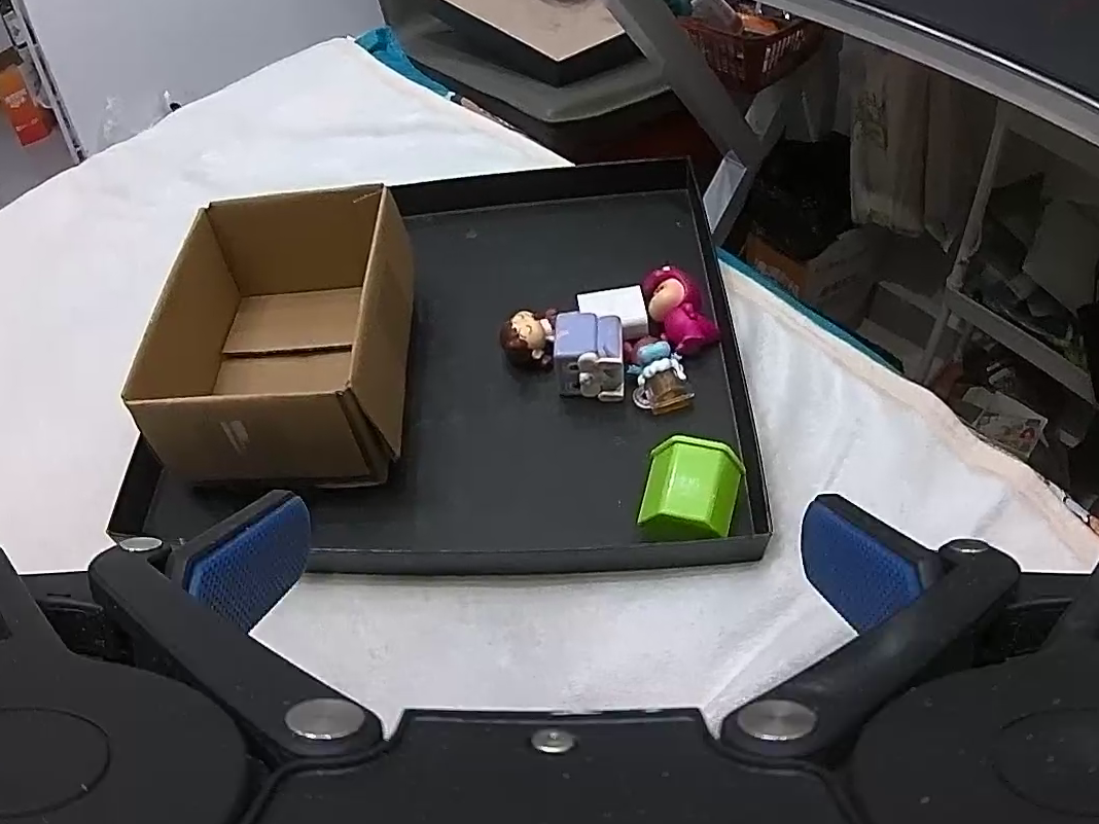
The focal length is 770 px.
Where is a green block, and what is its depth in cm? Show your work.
Pixel: (694, 477)
Edge pixels: (681, 539), (702, 439)
Span in pixels = √((702 − 681)² + (539 − 439)²) = 102 px
Actual span ≈ 5.8 cm
Depth = focal length × actual span ÷ span in pixels = 770 × 5.8 ÷ 102 = 43.8 cm
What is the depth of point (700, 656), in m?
0.379
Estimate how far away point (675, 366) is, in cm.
50.4
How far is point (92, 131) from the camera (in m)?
1.627
